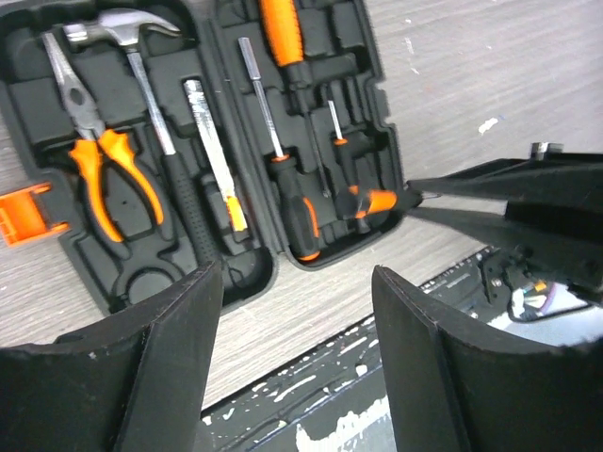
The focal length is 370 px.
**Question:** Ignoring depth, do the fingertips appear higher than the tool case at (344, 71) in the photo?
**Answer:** no

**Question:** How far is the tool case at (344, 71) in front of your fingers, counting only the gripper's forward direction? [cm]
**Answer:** about 26.1 cm

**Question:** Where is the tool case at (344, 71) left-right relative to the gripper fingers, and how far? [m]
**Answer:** right: 0.042 m

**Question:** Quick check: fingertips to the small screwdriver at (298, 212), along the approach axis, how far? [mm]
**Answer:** about 136 mm

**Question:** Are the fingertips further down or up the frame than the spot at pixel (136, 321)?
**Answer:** up

